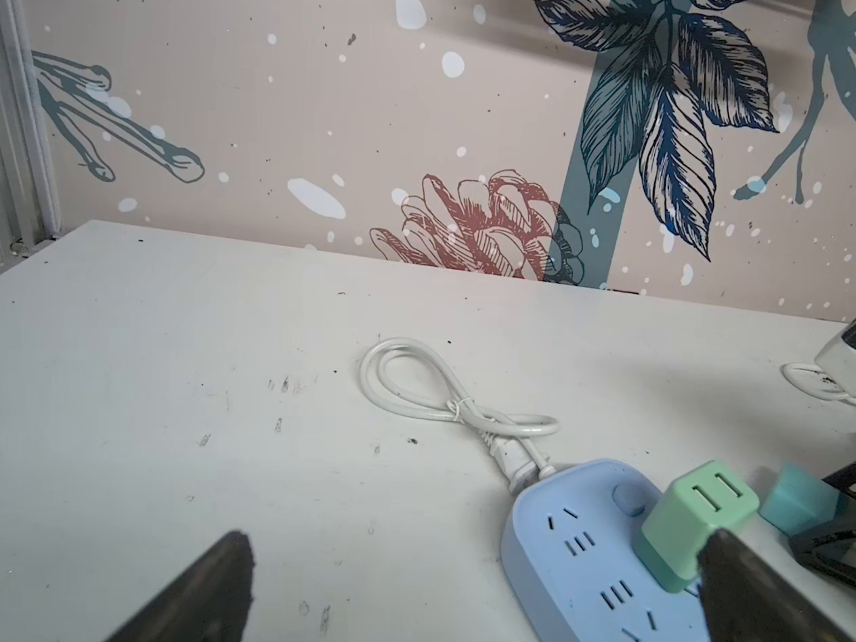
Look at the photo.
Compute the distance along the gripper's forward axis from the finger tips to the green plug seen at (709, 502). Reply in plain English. Along the gripper's pointing direction, the green plug seen at (709, 502) lies ahead of the fingertips by 77 millimeters.
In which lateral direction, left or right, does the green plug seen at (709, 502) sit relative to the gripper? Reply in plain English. The lateral correction needed for the green plug seen at (709, 502) is to the right.
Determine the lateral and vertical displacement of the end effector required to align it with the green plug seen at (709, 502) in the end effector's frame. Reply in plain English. The alignment correction needed for the green plug seen at (709, 502) in the gripper's own frame is 104 millimeters right and 79 millimeters down.
